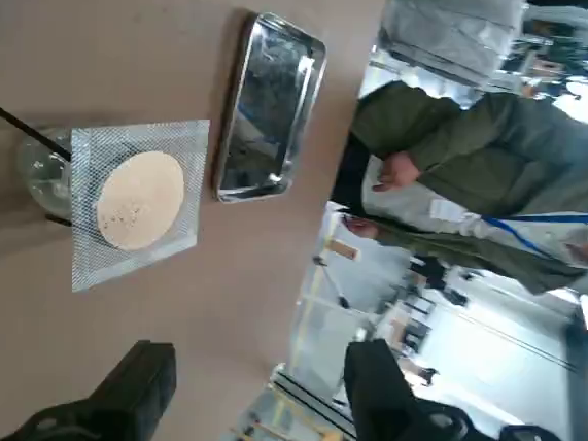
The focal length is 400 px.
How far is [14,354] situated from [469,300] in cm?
712.1

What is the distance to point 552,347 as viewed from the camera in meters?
6.11

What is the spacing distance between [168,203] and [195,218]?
0.05m

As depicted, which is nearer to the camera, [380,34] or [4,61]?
[4,61]

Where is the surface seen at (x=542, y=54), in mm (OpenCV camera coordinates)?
(3016, -2024, 4845)

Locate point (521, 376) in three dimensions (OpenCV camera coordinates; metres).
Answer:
(3.238, 2.223, 5.648)

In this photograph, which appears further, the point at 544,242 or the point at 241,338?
the point at 544,242

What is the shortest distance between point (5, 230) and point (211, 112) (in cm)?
26.8

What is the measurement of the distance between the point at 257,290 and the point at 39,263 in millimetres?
482

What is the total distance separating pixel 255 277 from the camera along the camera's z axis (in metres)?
0.80

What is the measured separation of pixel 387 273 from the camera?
5.83 meters

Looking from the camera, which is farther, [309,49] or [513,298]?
[513,298]

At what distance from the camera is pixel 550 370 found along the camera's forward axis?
5.81m

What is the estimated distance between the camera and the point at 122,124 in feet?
1.35

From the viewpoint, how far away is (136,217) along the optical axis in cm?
31.0

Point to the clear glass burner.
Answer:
(38, 170)

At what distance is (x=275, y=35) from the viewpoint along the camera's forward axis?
0.56 m

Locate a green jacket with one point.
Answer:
(451, 126)

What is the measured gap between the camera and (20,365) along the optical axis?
1.368 feet
